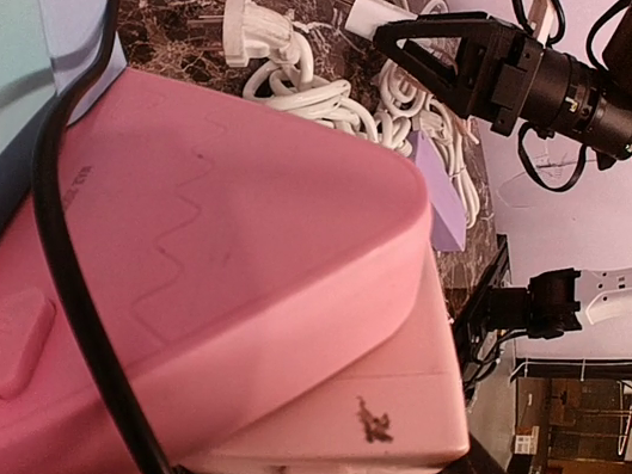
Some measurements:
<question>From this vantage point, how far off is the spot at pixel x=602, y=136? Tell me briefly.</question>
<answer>I'd say 229 mm.</answer>
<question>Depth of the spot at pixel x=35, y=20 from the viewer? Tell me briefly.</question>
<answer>About 61 mm from the camera.</answer>
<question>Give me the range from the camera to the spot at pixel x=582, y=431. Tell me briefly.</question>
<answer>The camera is 2864 mm from the spot at pixel x=582, y=431.</answer>
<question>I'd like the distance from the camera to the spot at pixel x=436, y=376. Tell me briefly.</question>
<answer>The spot at pixel x=436, y=376 sits about 73 mm away.</answer>
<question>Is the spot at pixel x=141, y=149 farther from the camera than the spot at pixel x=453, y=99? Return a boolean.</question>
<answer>false</answer>
